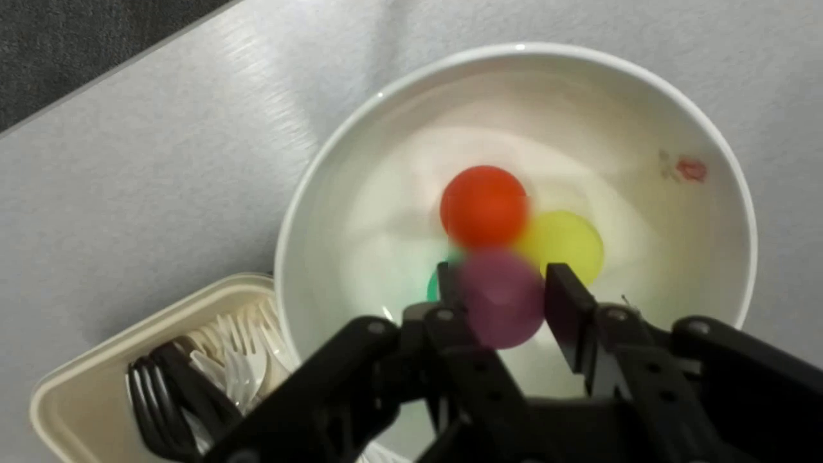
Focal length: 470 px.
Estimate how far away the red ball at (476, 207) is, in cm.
22.2
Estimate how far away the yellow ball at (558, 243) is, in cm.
22.1
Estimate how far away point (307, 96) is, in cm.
22.7
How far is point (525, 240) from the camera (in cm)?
22.3
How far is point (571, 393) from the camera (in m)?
0.226
